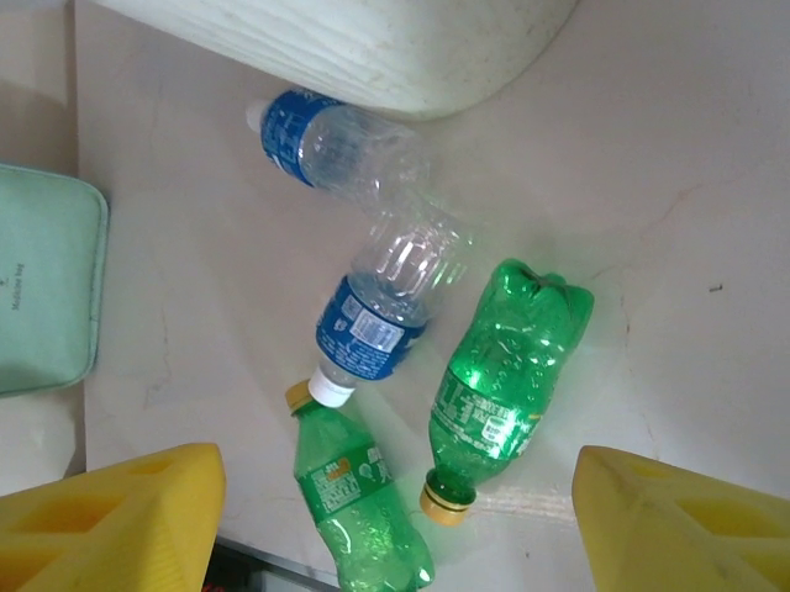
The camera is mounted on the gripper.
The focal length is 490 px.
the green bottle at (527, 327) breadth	0.054m
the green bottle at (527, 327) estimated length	0.159m
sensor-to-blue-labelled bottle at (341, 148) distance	0.309m
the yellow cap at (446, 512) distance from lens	0.285m
